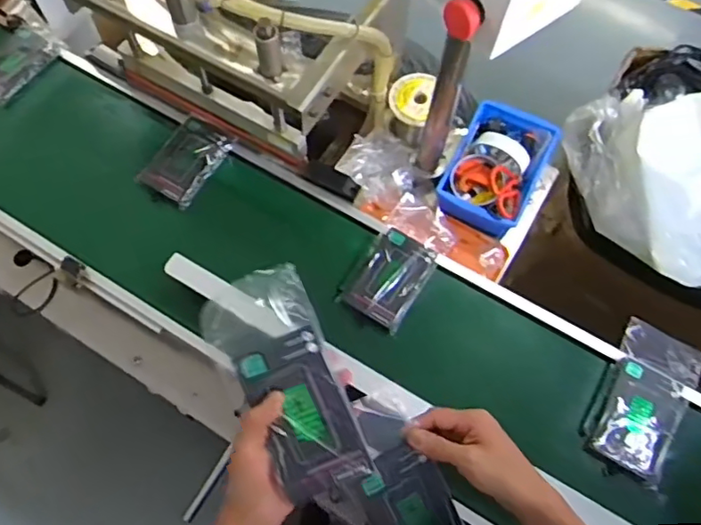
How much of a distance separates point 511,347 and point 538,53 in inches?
50.77

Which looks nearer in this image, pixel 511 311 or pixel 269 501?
pixel 269 501

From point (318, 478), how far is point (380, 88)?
1.987 feet

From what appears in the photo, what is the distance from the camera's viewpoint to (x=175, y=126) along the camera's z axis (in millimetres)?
898

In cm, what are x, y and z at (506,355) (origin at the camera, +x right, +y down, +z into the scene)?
(20.5, 12.3, 78.4)

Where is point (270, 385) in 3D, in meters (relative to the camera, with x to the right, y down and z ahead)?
(-0.067, 0.103, 0.487)

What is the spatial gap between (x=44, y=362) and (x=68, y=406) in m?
0.132

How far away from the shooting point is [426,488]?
54.6cm

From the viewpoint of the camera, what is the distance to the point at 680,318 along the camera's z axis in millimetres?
1048

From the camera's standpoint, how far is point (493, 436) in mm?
516

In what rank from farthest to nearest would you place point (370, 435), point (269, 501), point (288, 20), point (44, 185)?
point (44, 185)
point (288, 20)
point (370, 435)
point (269, 501)

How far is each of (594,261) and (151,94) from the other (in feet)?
2.705

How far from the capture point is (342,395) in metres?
0.495

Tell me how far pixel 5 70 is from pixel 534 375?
0.927 m

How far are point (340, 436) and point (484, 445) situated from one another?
127 millimetres

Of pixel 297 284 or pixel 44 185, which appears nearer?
pixel 297 284

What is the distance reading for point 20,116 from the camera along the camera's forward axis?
40.53 inches

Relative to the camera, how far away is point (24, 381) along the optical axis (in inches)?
58.85

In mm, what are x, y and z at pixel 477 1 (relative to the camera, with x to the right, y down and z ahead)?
(116, -240, 543)

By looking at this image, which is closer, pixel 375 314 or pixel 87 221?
pixel 375 314

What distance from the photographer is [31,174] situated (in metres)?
1.070

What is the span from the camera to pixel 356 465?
0.487 m

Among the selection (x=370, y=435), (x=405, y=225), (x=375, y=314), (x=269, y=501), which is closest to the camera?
(x=269, y=501)
